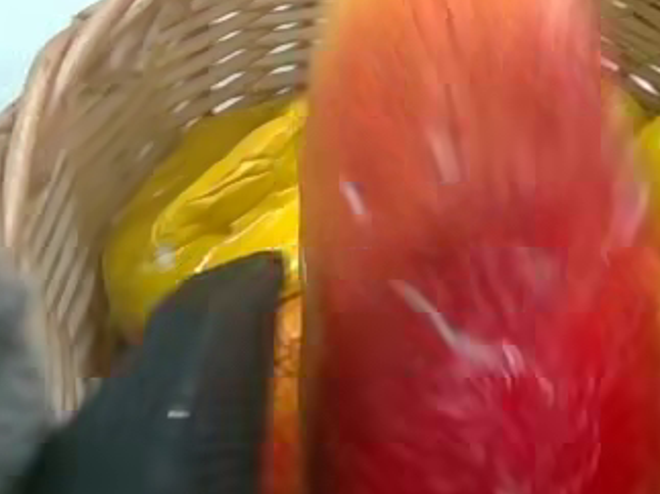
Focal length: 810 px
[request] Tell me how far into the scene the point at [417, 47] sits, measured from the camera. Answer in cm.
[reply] Maybe 9.5 cm.
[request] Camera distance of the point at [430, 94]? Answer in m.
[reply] The depth is 0.092 m.
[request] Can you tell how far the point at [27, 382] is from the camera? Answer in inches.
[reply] Roughly 2.9 in from the viewpoint.
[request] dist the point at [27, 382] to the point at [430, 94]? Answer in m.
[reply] It comes to 0.052 m.
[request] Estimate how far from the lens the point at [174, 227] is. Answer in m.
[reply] It's 0.199 m away.
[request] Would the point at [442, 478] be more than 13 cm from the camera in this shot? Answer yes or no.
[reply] No
